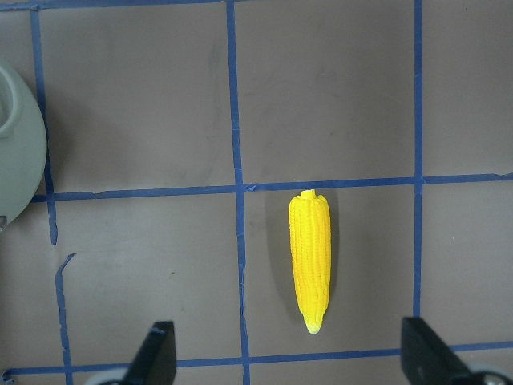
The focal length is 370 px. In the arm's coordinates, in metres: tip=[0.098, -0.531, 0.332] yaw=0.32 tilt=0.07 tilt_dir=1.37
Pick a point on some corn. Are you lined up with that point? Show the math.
Corn: at (309, 210)
Where the gripper would land: (261, 226)
Error right in the image ≈ 0.056 m
Error up in the image ≈ 0.023 m
Image right, in the arm's axes = (cos(yaw), sin(yaw)) = (cos(0.32), sin(0.32)) = (0.949, 0.315)
Image up, in the arm's axes = (-sin(yaw), cos(yaw)) = (-0.315, 0.949)
Move = error right · image right + error up · image up = 0.056 · (0.949, 0.315) + 0.023 · (-0.315, 0.949) = (0.046, 0.039) m
Target = tip + move = (0.098, -0.531) + (0.046, 0.039) = (0.144, -0.492) m
Length of the move = √(0.046² + 0.039²) = 0.060 m
Lined up (within 0.02 m)? 0.060 ≥ 0.02, so no
